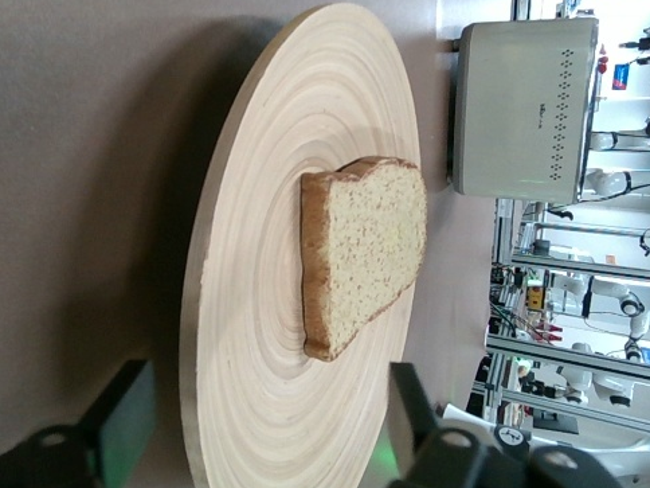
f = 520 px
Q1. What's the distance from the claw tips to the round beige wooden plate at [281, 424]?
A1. 0.138 m

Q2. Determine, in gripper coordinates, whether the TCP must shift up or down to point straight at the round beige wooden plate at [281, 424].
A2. down

